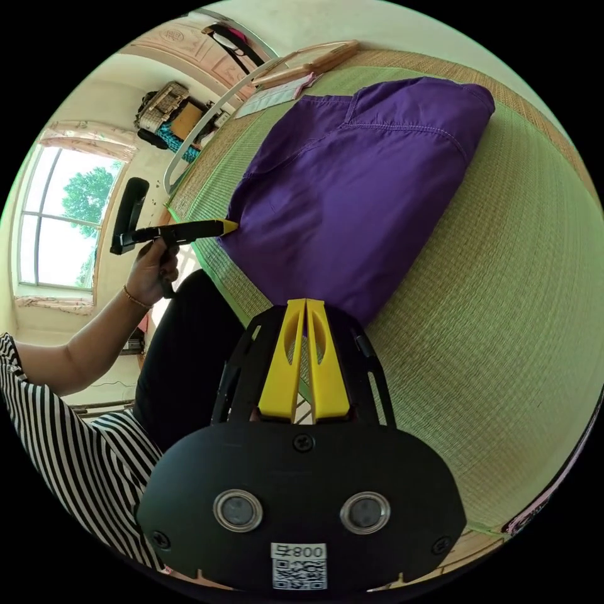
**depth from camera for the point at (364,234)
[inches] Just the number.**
7.3

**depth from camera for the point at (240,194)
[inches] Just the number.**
11.7

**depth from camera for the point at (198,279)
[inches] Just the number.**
13.9

